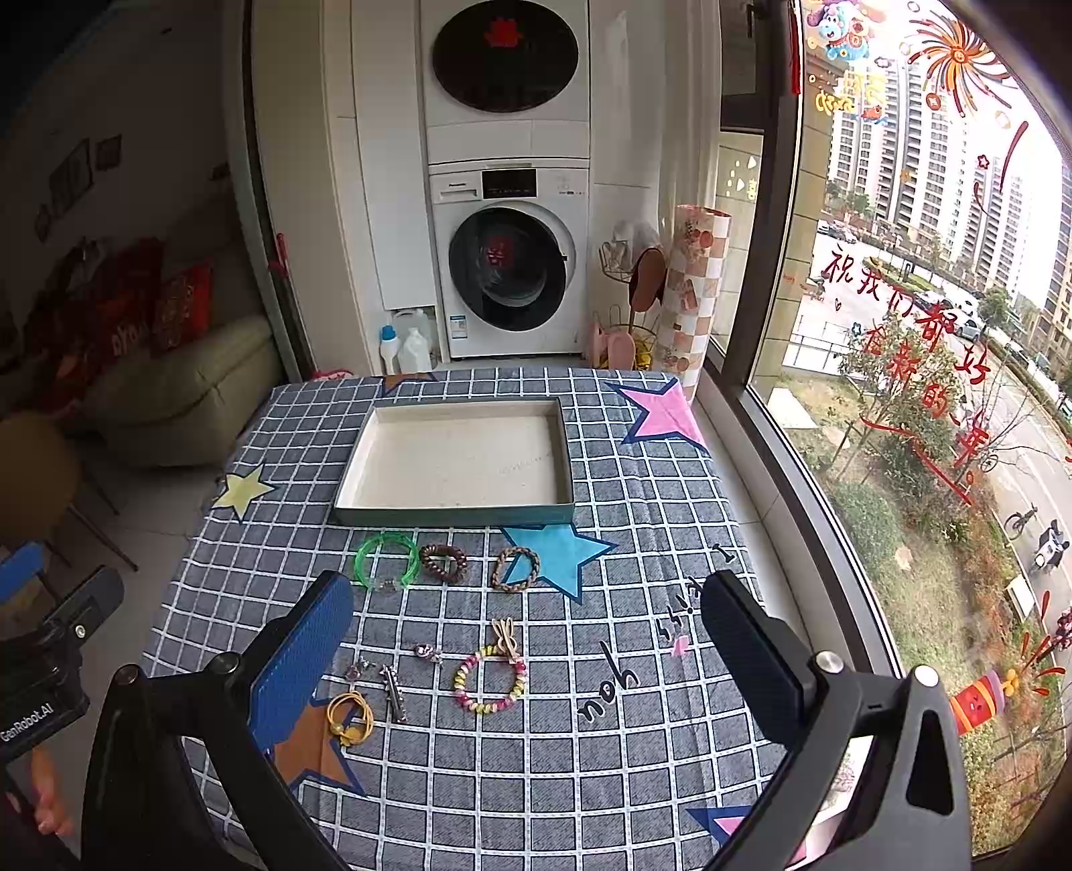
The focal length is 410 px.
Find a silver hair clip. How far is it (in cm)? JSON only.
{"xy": [394, 691], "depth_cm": 32.8}
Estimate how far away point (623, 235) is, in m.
1.297
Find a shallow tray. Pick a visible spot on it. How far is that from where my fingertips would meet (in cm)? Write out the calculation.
Where the fingertips would meet: pixel (528, 571), depth ≈ 12.9 cm
Shallow tray: pixel (456, 514), depth ≈ 46.4 cm
Forward = object depth - fingertip depth = 46.4 - 12.9 = 33.5 cm
Right of the fingertips ≈ -7.9 cm
Down from the fingertips ≈ 2.9 cm
Straight-line distance = √(forward² + right² + down²) = √(33.5² + (-7.9)² + 2.9²) = 34.5 cm
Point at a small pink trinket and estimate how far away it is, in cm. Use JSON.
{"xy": [424, 650], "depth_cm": 36.2}
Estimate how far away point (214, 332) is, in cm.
115.0
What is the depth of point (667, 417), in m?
0.625
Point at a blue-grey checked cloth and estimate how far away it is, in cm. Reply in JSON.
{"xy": [604, 771], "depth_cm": 27.8}
